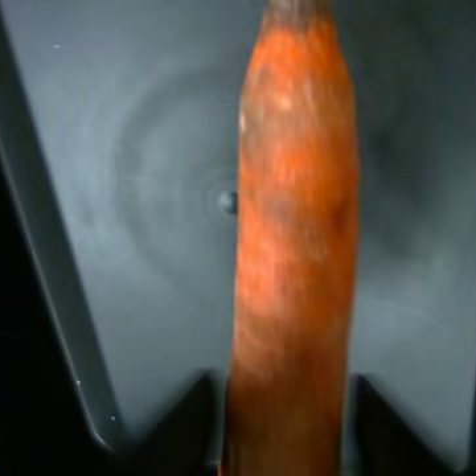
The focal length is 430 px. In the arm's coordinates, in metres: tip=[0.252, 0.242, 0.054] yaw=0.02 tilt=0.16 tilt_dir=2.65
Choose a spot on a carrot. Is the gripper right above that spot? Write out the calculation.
Carrot: at (294, 389)
Spot straight below the gripper: (281, 391)
Error right in the picture ≈ 0.004 m
Error up in the picture ≈ 0.015 m
Picture right, in the arm's axes = (cos(yaw), sin(yaw)) = (cos(0.02), sin(0.02)) = (1.000, 0.020)
Picture up, in the arm's axes = (-sin(yaw), cos(yaw)) = (-0.020, 1.000)
Move = error right * picture right + error up * picture up = 0.004 * (1.000, 0.020) + 0.015 * (-0.020, 1.000) = (0.004, 0.015) m
Target = tip + move = (0.252, 0.242) + (0.004, 0.015) = (0.256, 0.257) m
Distance to move = sqrt(0.004^2 + 0.015^2) = 0.016 m
Lined up (within 0.02 m)? 0.016 < 0.02, so yes
